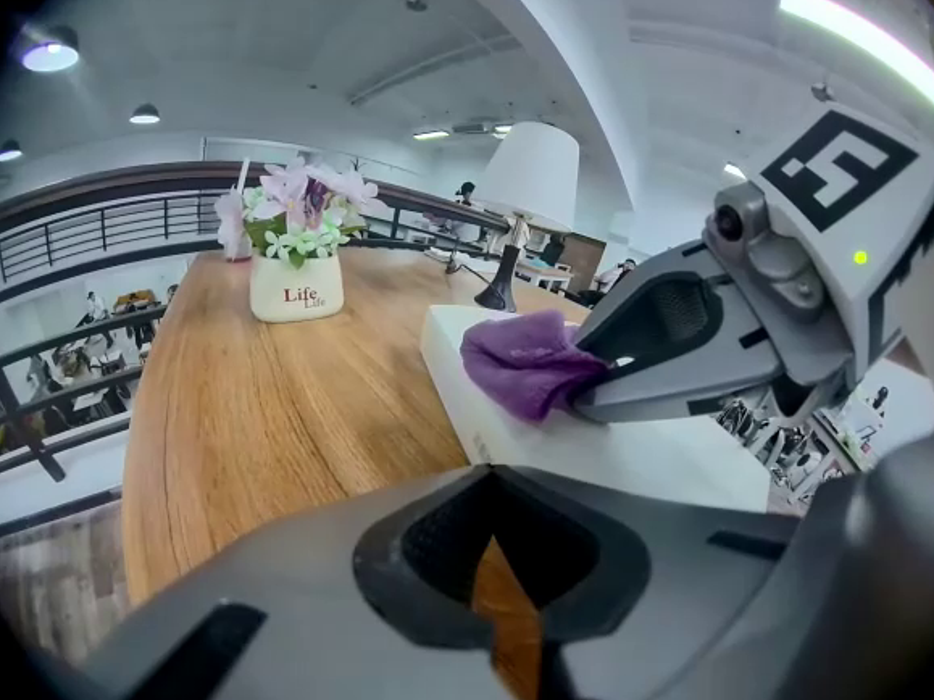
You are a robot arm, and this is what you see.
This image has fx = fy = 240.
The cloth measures 7.0 centimeters across.
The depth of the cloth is 12.0 centimeters.
